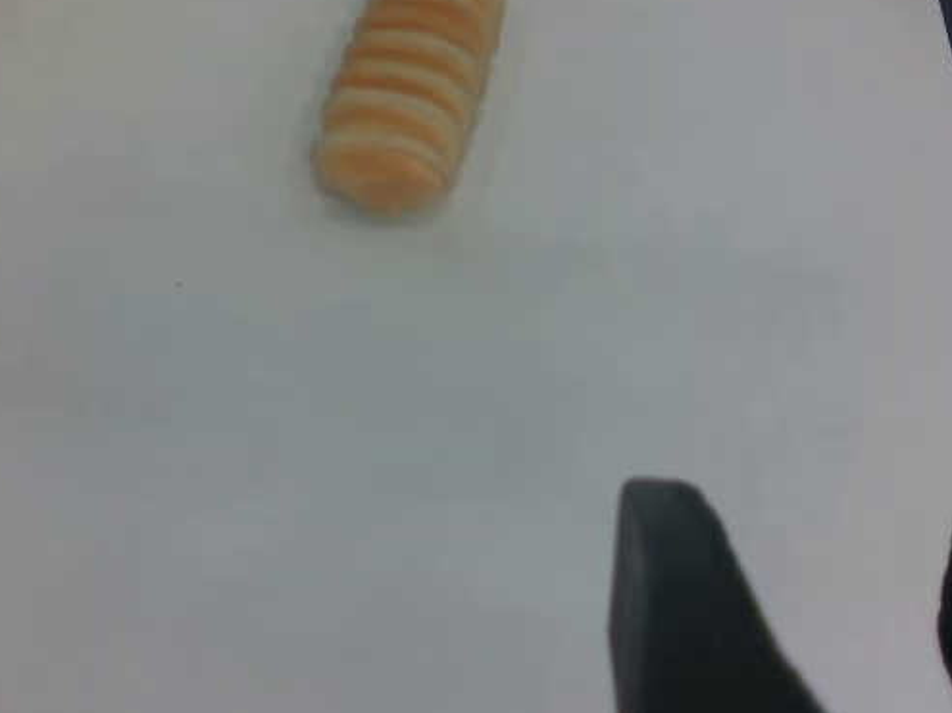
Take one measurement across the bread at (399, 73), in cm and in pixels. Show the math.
True size ≈ 6.1 cm
Opposite edges: (345, 55), (477, 99)
Apparent size = √((477 − 345)² + (99 − 55)²) = 139 px
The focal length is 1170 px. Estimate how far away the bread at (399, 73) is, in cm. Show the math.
Distance from the camera = focal length × true size / apparent size = 1170 × 6.1 / 139 = 51.3 cm
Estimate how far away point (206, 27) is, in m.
0.554
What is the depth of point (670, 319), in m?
0.494
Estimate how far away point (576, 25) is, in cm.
57.5
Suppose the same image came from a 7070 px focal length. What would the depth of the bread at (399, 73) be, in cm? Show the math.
Distance from the camera = focal length × true size / apparent size = 7070 × 6.1 / 139 = 310.3 cm
